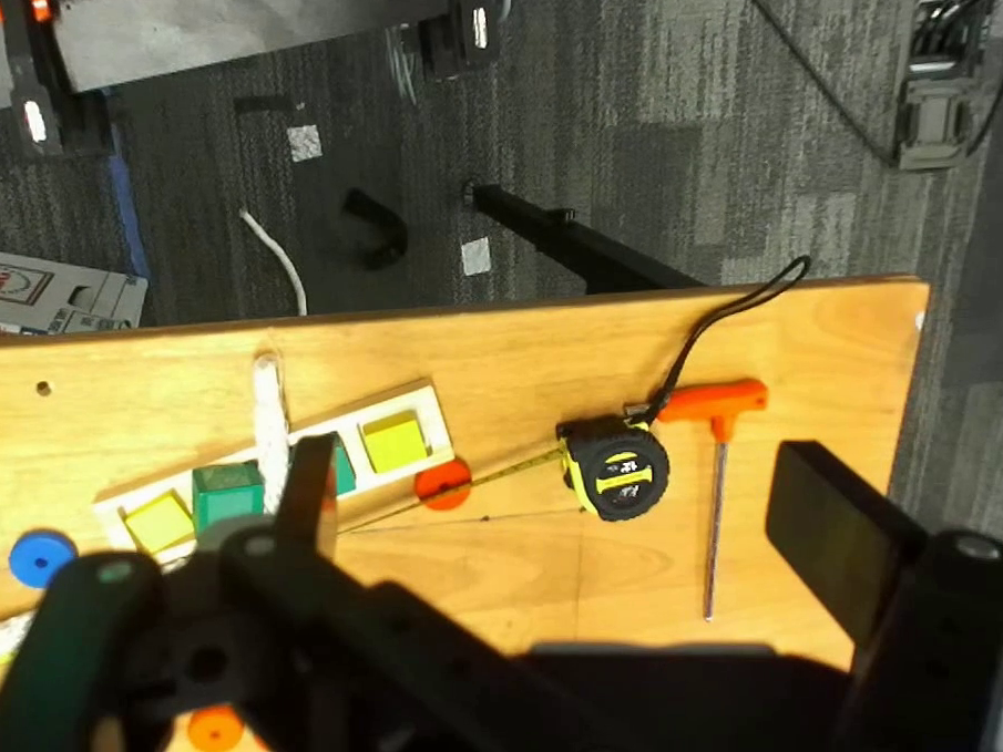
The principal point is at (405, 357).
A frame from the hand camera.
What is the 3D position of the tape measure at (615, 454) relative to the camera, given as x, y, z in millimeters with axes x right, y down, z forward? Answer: (129, 60, 500)
